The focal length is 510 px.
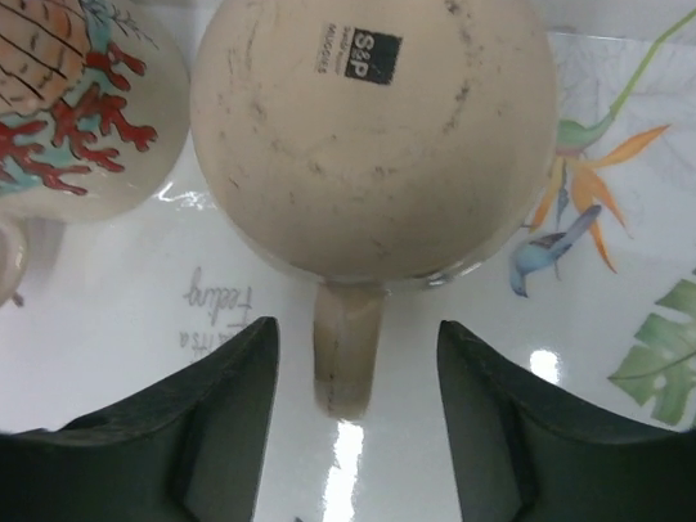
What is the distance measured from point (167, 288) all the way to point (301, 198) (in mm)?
112

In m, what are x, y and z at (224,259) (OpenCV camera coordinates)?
(-0.048, -0.001, 0.200)

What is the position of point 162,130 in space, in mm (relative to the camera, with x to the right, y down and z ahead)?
(-68, -48, 189)

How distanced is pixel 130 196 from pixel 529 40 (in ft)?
0.50

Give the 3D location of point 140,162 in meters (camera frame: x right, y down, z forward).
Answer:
(-0.075, -0.036, 0.186)

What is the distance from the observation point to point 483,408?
9.6cm

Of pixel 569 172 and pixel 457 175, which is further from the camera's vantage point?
pixel 569 172

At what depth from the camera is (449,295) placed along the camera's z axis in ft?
0.62

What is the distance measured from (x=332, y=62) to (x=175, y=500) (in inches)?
3.40

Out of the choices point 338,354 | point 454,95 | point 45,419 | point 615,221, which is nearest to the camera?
point 454,95

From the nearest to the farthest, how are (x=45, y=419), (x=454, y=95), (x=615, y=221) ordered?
(x=454, y=95), (x=615, y=221), (x=45, y=419)

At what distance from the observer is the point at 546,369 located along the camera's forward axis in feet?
0.61

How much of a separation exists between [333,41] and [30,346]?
0.605 feet

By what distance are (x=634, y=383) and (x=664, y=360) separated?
0.54 inches

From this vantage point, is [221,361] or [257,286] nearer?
[221,361]

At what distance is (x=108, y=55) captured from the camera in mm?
155

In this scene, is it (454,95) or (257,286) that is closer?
(454,95)

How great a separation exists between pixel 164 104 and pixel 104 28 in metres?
0.03

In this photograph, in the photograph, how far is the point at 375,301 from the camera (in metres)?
0.13

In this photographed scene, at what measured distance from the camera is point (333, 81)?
107 mm

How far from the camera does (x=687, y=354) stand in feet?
0.59

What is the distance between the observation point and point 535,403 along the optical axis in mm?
83

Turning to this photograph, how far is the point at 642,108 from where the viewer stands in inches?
7.13
